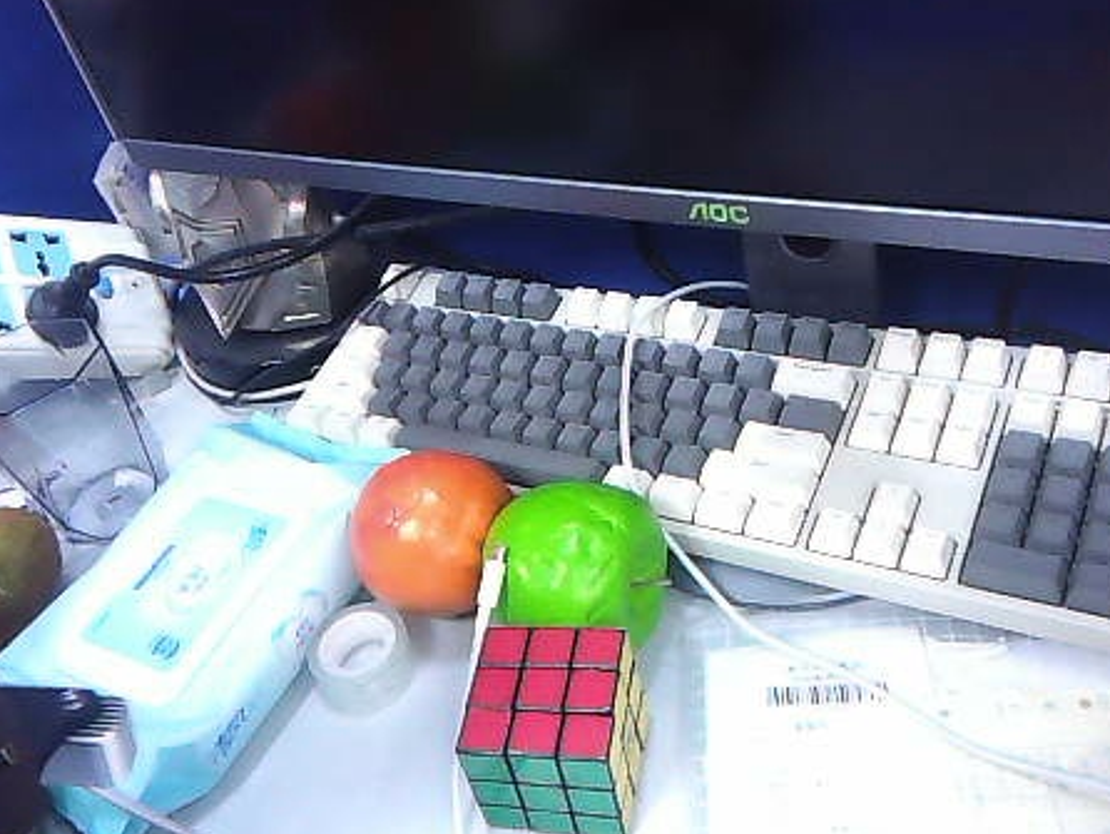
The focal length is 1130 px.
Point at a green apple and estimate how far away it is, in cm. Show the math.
Position in the image: (586, 548)
Endpoints: (486, 542), (665, 571)
Apparent size = sqrt((665 - 486)**2 + (571 - 542)**2) = 181 px
Real size ~ 7.7 cm
Distance = focal length * real size / apparent size = 1130 * 7.7 / 181 = 48.1 cm
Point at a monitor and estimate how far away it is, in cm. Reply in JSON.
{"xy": [1034, 56], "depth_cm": 33.9}
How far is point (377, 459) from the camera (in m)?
0.568
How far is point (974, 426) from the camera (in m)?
0.496
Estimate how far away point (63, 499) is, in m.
0.610
